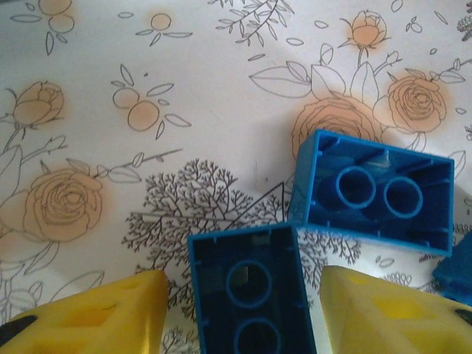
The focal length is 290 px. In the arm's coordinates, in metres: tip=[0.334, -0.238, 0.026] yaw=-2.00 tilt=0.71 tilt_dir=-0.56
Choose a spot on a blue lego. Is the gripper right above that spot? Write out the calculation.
Blue lego: at (251, 304)
Where the gripper would land: (244, 282)
Error right in the picture ≈ 0.000 m
Error up in the picture ≈ -0.004 m
Picture right, in the arm's axes = (cos(yaw), sin(yaw)) = (cos(-2.00), sin(-2.00)) = (-0.416, -0.909)
Picture up, in the arm's axes = (-sin(yaw), cos(yaw)) = (0.909, -0.416)
Move = error right × picture right + error up × picture up = 0.000 × (-0.416, -0.909) + (-0.004) × (0.909, -0.416) = (-0.004, 0.002) m
Goal = tip + move = (0.334, -0.238) + (-0.004, 0.002) = (0.330, -0.236) m
Length of the move = √((-0.004)² + 0.002²) = 0.004 m
Lined up (within 0.02 m)? 0.004 < 0.02, so yes
